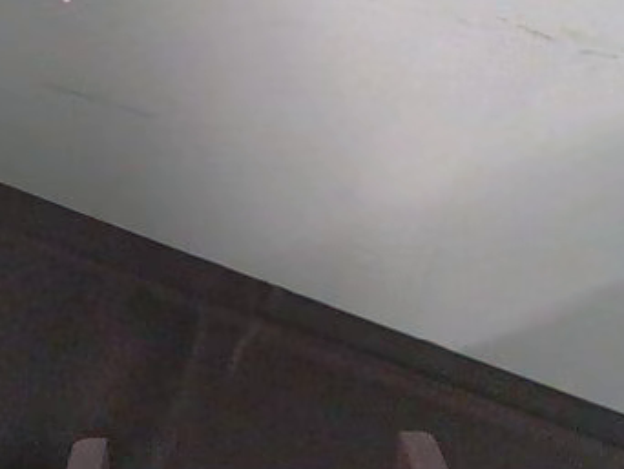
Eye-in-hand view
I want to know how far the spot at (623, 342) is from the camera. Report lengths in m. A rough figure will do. 0.75 m
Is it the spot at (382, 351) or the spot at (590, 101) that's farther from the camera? the spot at (590, 101)
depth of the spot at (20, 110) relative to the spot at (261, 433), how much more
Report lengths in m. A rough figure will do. 0.41 m
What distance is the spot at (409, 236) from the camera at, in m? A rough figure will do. 0.73 m
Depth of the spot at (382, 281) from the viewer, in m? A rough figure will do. 0.76 m
